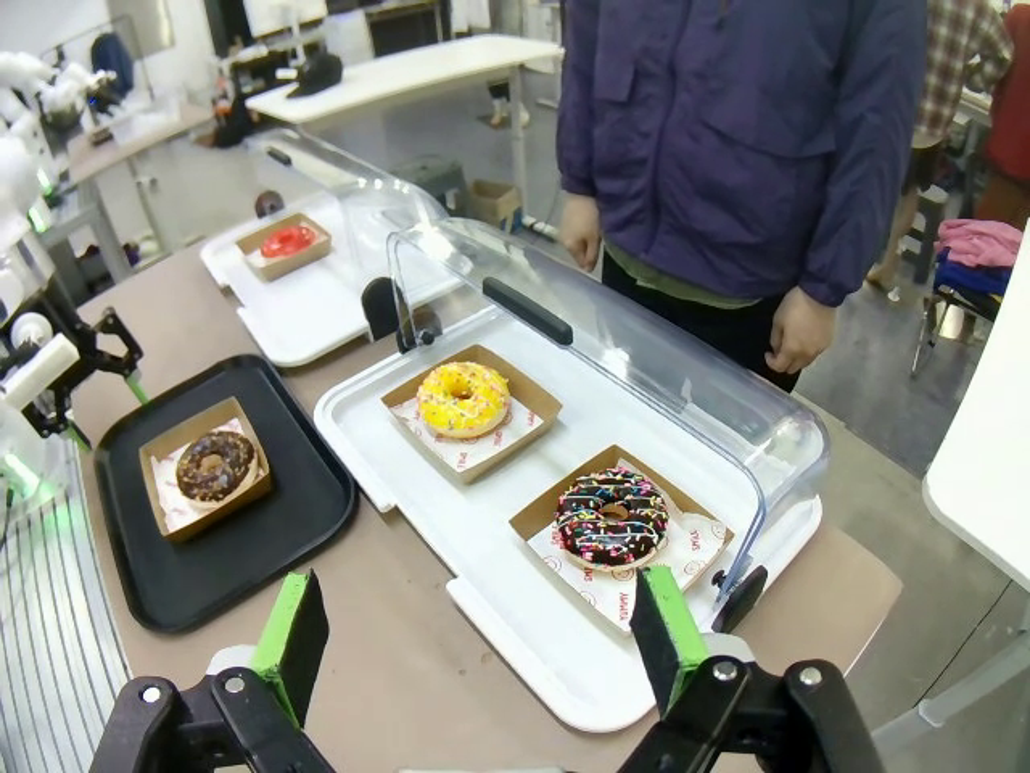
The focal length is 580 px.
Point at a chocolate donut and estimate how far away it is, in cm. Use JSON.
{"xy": [613, 516], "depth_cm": 46.5}
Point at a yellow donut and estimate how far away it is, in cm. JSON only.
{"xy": [462, 398], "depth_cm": 59.7}
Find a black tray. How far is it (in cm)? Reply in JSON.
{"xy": [177, 586], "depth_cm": 47.7}
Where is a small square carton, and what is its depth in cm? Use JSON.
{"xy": [222, 411], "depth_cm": 62.5}
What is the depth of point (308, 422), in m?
0.612
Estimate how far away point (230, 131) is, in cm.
269.4
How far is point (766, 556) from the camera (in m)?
0.440
